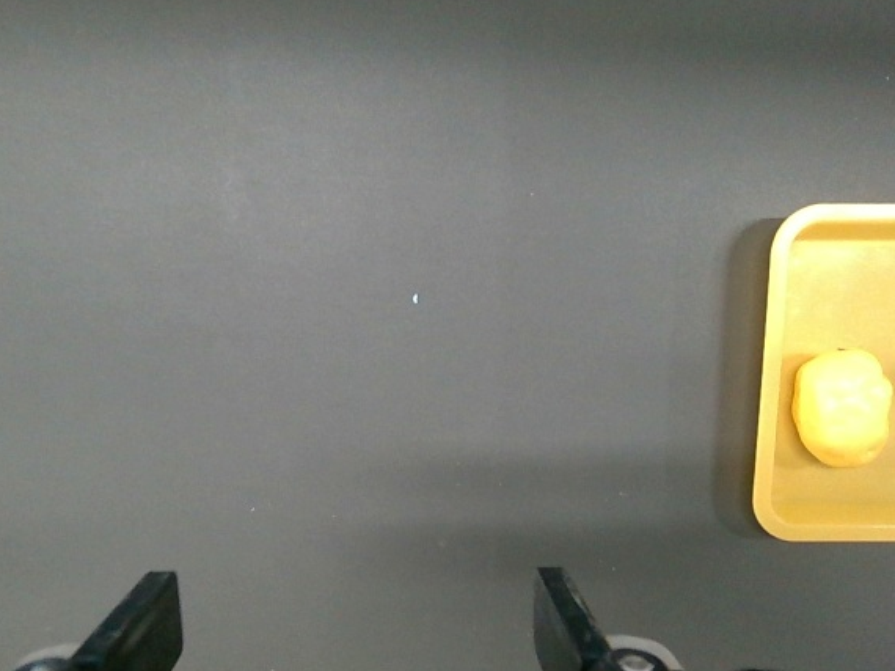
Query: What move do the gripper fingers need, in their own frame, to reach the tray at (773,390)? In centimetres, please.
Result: 29.9 right, 2.7 up, 30.5 forward
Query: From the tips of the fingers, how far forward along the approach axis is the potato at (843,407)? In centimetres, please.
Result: 28.6
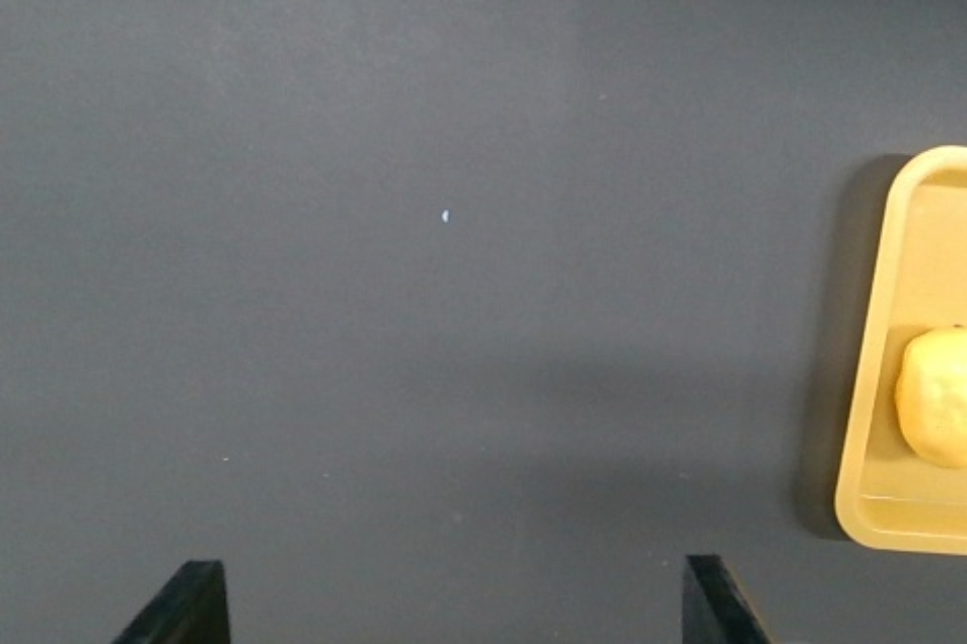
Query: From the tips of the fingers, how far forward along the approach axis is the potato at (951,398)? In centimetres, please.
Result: 31.0
